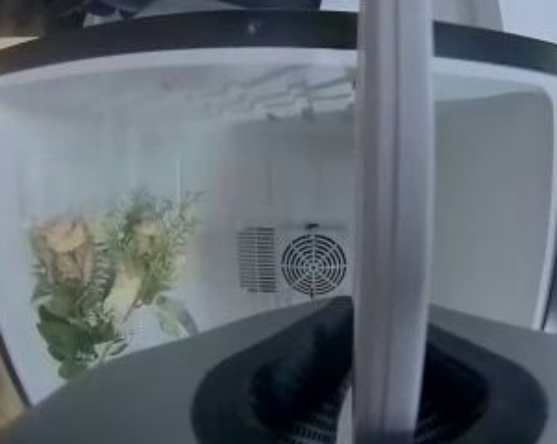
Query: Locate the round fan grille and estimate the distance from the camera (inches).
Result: (311, 265), 13.8 inches
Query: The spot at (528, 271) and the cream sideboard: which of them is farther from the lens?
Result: no cream sideboard in view
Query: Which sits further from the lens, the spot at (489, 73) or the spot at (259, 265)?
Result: the spot at (259, 265)
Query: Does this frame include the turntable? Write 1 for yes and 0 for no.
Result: 0
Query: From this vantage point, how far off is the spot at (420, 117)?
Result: ~2.1 inches
